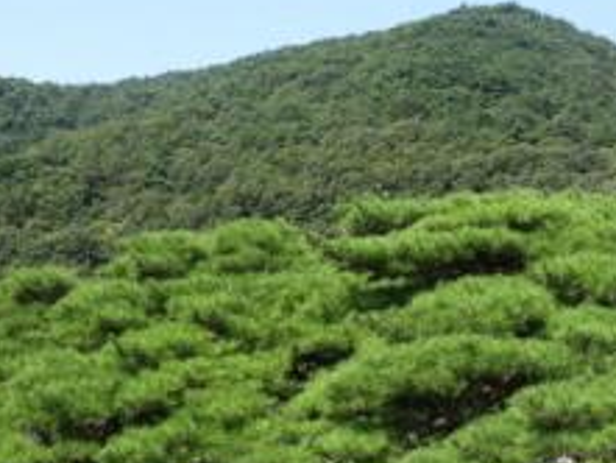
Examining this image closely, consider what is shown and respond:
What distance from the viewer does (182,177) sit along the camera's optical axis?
55.7 metres

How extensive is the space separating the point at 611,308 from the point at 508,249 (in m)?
1.13

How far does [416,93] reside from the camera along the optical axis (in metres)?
63.4

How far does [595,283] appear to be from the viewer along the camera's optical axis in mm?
7543

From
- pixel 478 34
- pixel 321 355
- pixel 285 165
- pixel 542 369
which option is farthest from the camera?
pixel 478 34

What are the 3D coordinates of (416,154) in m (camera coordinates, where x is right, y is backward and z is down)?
(4.87, -52.45, -3.37)

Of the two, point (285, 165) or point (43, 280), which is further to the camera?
point (285, 165)

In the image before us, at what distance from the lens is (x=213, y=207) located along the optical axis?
49544mm

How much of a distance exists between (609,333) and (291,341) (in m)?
2.31

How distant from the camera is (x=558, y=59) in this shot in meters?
71.3

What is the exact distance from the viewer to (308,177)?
51440 mm

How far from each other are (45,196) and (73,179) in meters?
1.67

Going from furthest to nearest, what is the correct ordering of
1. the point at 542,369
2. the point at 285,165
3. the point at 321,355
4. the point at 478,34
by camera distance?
1. the point at 478,34
2. the point at 285,165
3. the point at 321,355
4. the point at 542,369

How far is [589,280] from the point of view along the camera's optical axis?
24.9 ft

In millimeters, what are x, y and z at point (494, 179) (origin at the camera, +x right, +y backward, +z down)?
(7506, -47008, -2047)

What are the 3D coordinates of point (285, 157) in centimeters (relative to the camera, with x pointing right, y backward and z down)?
(-98, -5438, -334)

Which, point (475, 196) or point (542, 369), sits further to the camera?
point (475, 196)

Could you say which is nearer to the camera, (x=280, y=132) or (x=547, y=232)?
(x=547, y=232)

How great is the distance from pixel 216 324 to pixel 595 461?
3025 millimetres

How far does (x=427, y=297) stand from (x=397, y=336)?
34 centimetres

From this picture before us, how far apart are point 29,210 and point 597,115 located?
93.3 ft

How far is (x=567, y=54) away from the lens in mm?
73076

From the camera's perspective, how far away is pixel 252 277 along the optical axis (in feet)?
29.4
